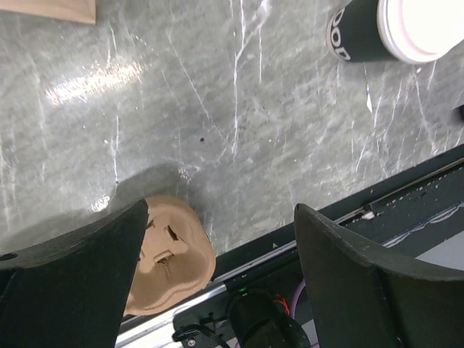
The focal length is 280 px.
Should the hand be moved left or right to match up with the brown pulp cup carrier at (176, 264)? left
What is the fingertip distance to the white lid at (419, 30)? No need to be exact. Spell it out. nine inches
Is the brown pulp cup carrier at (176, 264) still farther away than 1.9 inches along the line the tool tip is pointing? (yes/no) no
